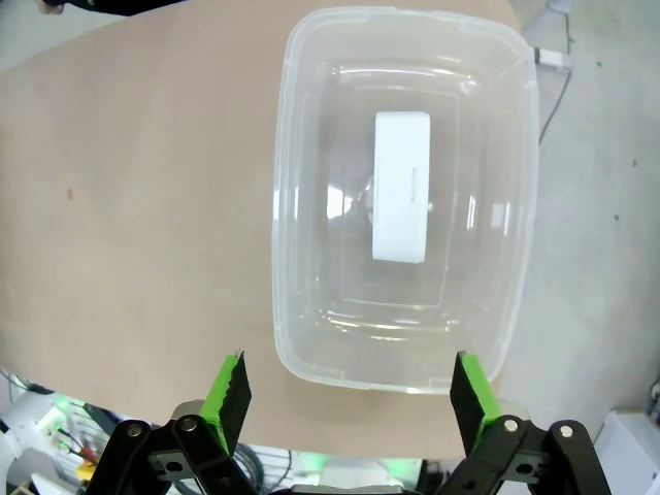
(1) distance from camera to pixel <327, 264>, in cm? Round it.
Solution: 41 cm.
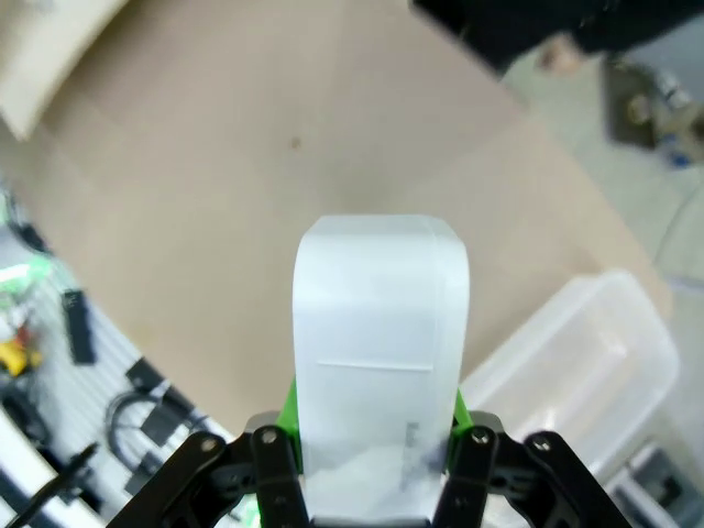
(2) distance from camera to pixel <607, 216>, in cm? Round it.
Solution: 47 cm.
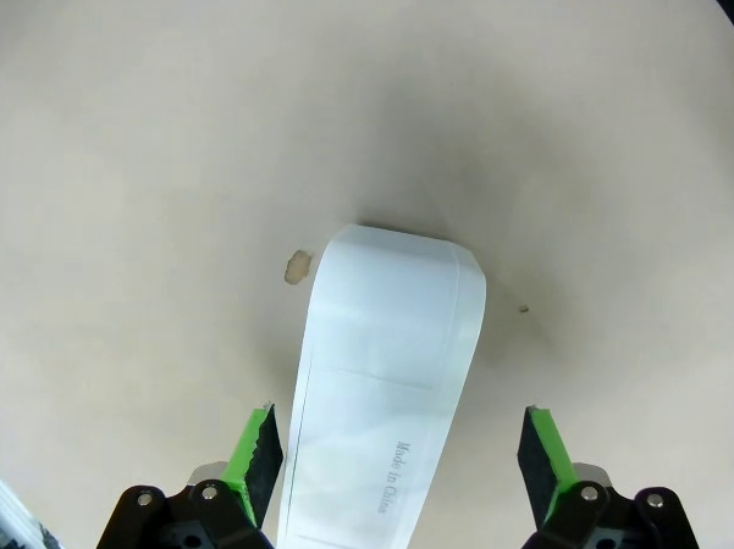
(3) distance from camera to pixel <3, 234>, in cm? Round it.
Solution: 20 cm.
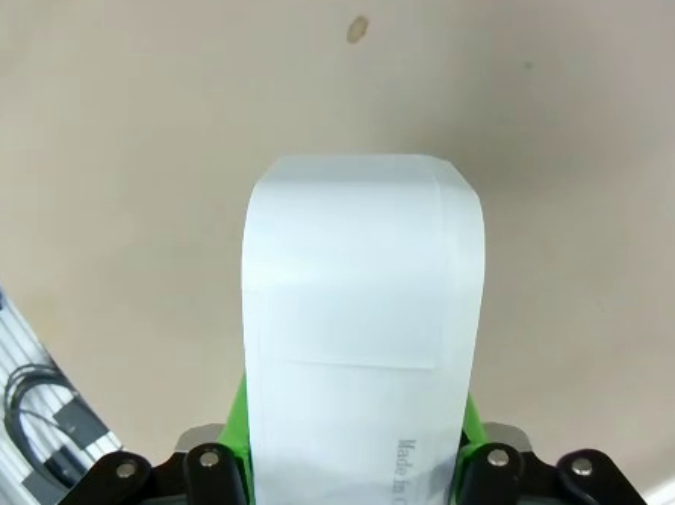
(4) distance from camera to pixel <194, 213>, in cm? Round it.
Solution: 35 cm.
